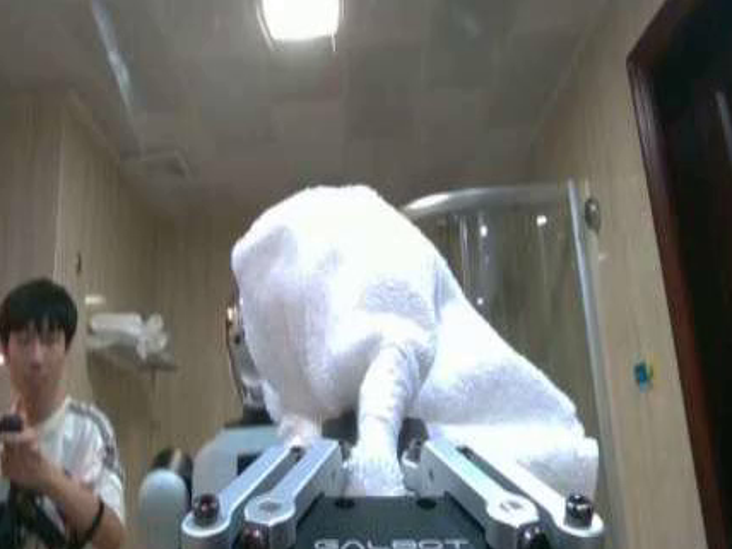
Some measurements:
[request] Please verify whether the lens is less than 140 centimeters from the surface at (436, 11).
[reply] nope
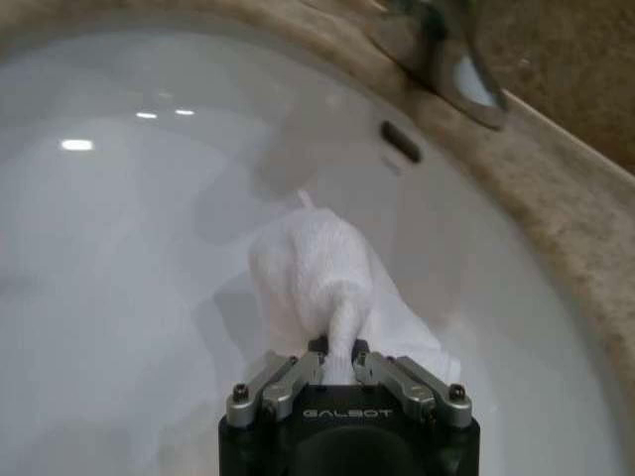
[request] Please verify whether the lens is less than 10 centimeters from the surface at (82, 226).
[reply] nope
